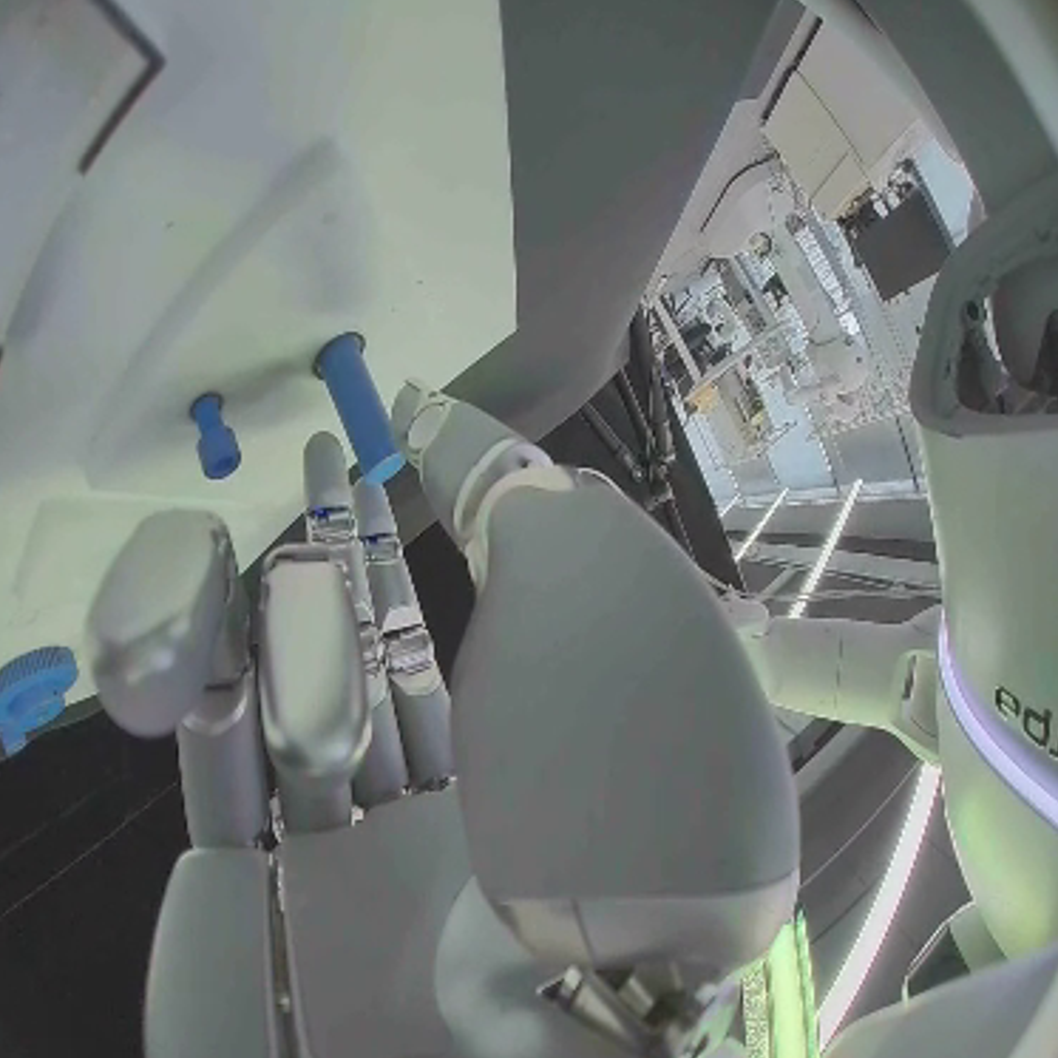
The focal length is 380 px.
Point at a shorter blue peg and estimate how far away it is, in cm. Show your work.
Location: (214, 429)
Endpoints: (204, 393), (225, 478)
Size in pixels = sqrt((225 - 204)^2 + (478 - 393)^2) = 88 px
Actual size ≈ 2.5 cm
Distance from the camera = focal length * actual size / size in pixels = 380 * 2.5 / 88 = 10.8 cm
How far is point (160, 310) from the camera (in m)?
0.068
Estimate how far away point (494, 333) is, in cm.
21.3
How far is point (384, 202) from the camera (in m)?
0.093
